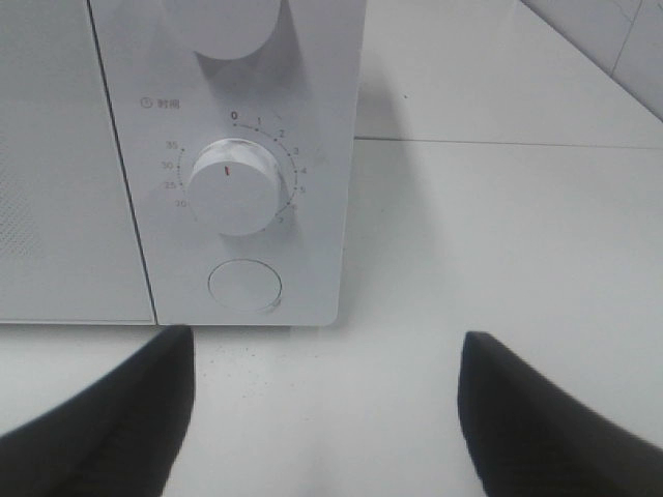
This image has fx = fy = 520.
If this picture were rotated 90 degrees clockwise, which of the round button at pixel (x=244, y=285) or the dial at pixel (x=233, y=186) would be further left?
The round button
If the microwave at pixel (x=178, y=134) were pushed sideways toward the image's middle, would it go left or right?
Right
